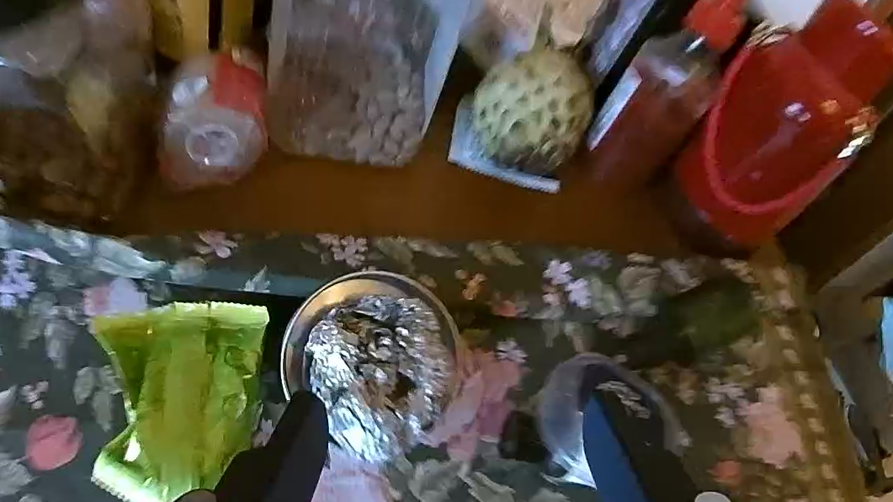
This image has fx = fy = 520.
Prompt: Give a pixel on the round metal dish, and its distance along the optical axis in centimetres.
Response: (x=323, y=301), 19 cm

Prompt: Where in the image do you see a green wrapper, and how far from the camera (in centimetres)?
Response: (x=185, y=393), 18 cm

